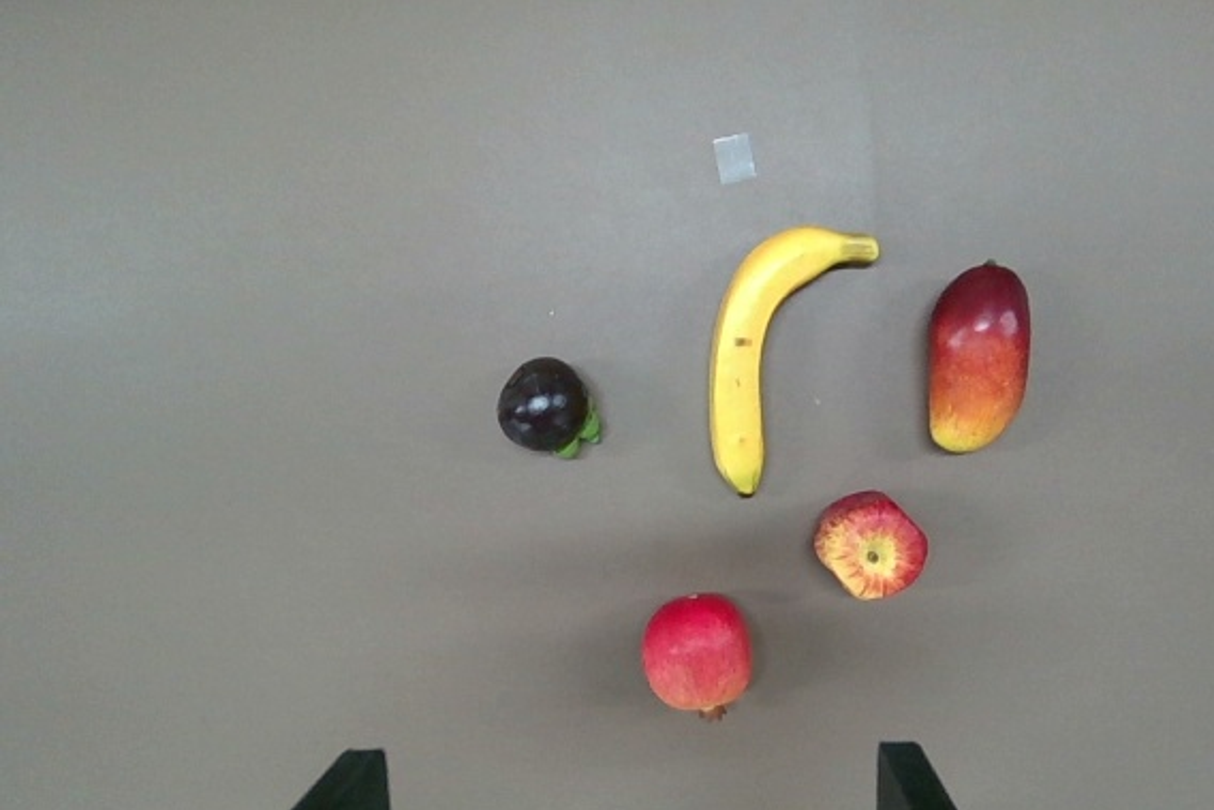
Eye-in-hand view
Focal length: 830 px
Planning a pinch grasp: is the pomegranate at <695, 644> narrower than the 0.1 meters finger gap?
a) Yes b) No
a) Yes
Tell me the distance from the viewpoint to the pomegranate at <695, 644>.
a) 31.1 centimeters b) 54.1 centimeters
b) 54.1 centimeters
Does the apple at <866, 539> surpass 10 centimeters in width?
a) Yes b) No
b) No
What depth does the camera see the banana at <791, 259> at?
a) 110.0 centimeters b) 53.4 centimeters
b) 53.4 centimeters
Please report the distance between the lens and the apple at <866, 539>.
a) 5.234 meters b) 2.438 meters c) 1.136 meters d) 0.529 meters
d) 0.529 meters
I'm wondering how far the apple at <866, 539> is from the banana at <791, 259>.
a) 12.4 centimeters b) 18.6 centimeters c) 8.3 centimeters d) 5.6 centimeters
b) 18.6 centimeters
